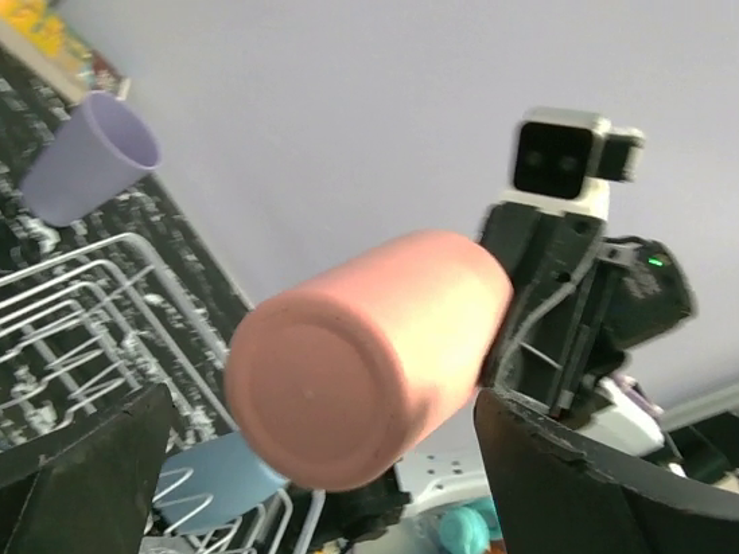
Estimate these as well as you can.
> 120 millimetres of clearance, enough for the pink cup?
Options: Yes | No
Yes
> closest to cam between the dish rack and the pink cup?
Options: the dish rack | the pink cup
the pink cup
